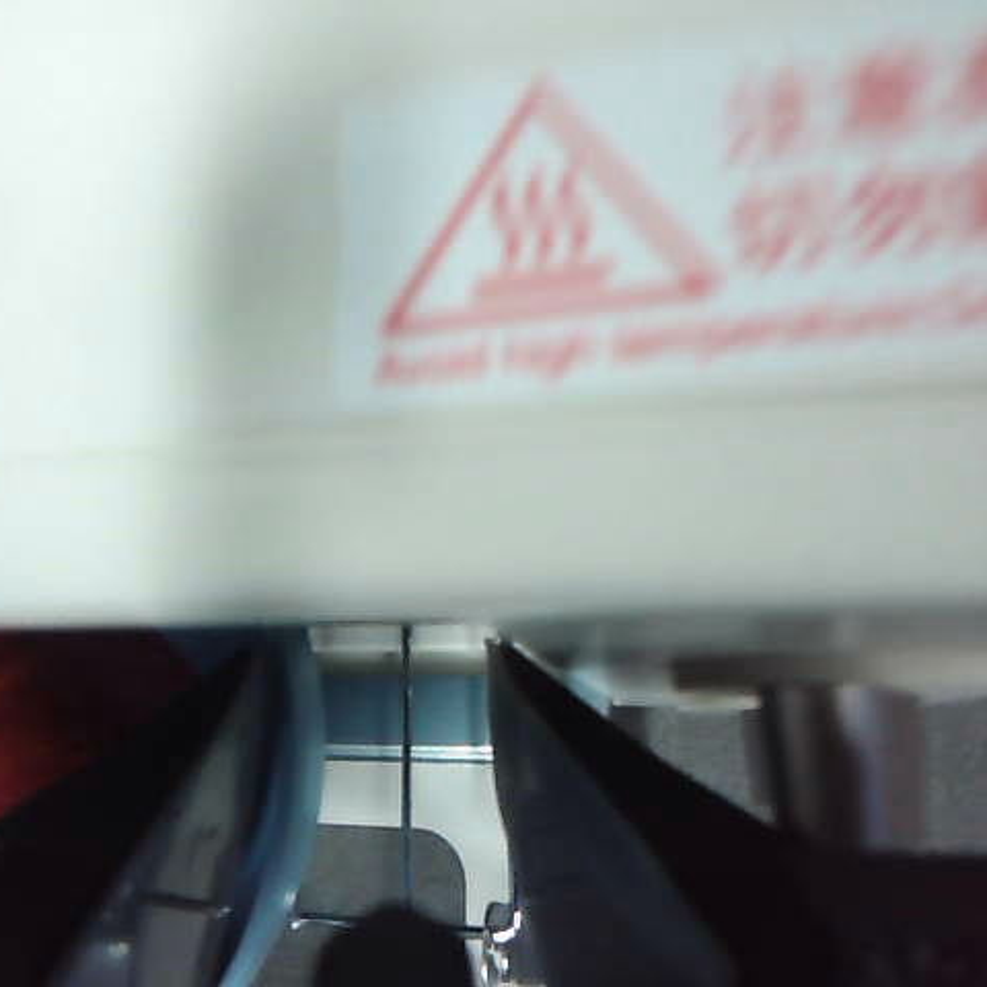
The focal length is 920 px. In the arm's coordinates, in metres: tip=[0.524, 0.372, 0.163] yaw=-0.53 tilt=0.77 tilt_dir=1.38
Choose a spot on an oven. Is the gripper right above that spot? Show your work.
Oven: pixel (19, 309)
Going straight down, the gripper lands at: (381, 669)
Offset right in the image ≈ -0.010 m
Offset up in the image ≈ 0.019 m
Image right, in the arm's axes = (cos(yaw), sin(yaw)) = (cos(-0.53), sin(-0.53)) = (0.863, -0.506)
Image up, in the arm's axes = (-sin(yaw), cos(yaw)) = (0.506, 0.863)
Move = offset right × image right + offset up × image up = -0.010 × (0.863, -0.506) + 0.019 × (0.506, 0.863) = (0.001, 0.021) m
Goal = tip + move = (0.524, 0.372) + (0.001, 0.021) = (0.525, 0.393) m
Distance to move = √(0.001² + 0.021²) = 0.021 m
Lined up (within 0.02 m)? 0.021 ≥ 0.02, so no
